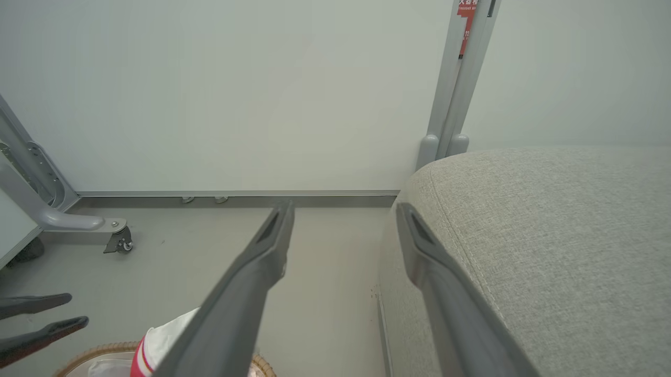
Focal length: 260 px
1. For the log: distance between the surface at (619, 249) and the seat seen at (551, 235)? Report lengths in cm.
about 4.4 centimetres
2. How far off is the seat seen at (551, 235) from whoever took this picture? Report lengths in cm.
about 19.8 centimetres
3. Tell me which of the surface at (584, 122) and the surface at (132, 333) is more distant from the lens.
the surface at (584, 122)
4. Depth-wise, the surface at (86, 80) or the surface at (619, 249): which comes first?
the surface at (619, 249)
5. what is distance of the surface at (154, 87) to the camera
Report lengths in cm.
about 52.2 centimetres
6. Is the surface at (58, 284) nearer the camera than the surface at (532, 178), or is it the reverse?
the surface at (532, 178)
